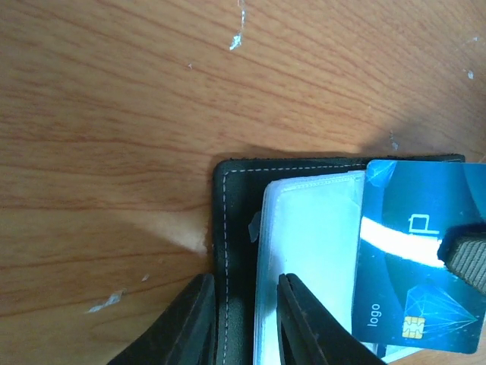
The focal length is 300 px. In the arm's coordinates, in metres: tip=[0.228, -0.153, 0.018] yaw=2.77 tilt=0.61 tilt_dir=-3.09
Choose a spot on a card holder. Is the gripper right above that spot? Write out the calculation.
Card holder: pixel (240, 180)
Spot straight below the gripper: (238, 286)
Error right in the image ≈ 0.001 m
Error up in the image ≈ 0.035 m
Image right, in the arm's axes = (cos(yaw), sin(yaw)) = (cos(2.77), sin(2.77)) = (-0.932, 0.363)
Image up, in the arm's axes = (-sin(yaw), cos(yaw)) = (-0.363, -0.932)
Move = error right × image right + error up × image up = 0.001 × (-0.932, 0.363) + 0.035 × (-0.363, -0.932) = (-0.014, -0.032) m
Goal = tip + move = (0.228, -0.153) + (-0.014, -0.032) = (0.214, -0.185) m
Distance to move = √((-0.014)² + (-0.032)²) = 0.035 m
Lined up (within 0.02 m)? 0.035 ≥ 0.02, so no
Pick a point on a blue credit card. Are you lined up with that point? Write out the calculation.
Blue credit card: pixel (411, 303)
Spot straight below the gripper: (238, 286)
Error right in the image ≈ 0.072 m
Error up in the image ≈ -0.021 m
Image right, in the arm's axes = (cos(yaw), sin(yaw)) = (cos(2.77), sin(2.77)) = (-0.932, 0.363)
Image up, in the arm's axes = (-sin(yaw), cos(yaw)) = (-0.363, -0.932)
Move = error right × image right + error up × image up = 0.072 × (-0.932, 0.363) + (-0.021) × (-0.363, -0.932) = (-0.059, 0.046) m
Goal = tip + move = (0.228, -0.153) + (-0.059, 0.046) = (0.169, -0.107) m
Distance to move = √((-0.059)² + 0.046²) = 0.075 m
Lined up (within 0.02 m)? 0.075 ≥ 0.02, so no
